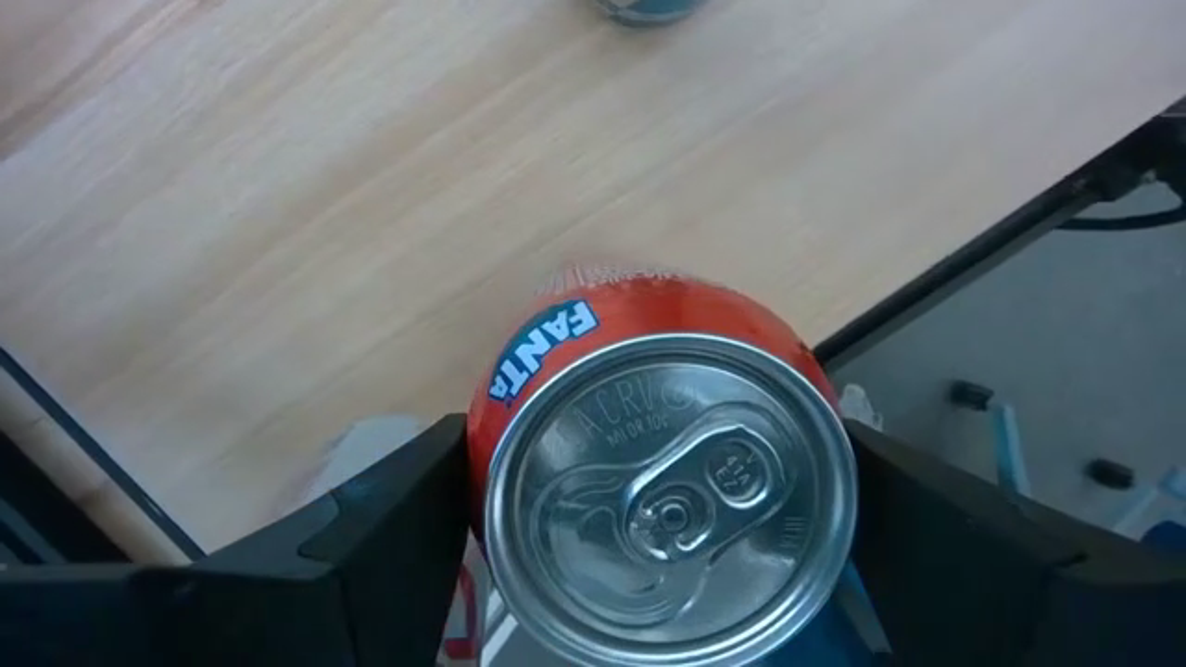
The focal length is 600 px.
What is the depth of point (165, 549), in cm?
25.2
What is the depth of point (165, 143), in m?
0.180
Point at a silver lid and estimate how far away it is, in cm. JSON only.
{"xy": [673, 490], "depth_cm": 8.5}
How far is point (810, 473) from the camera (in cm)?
8.7
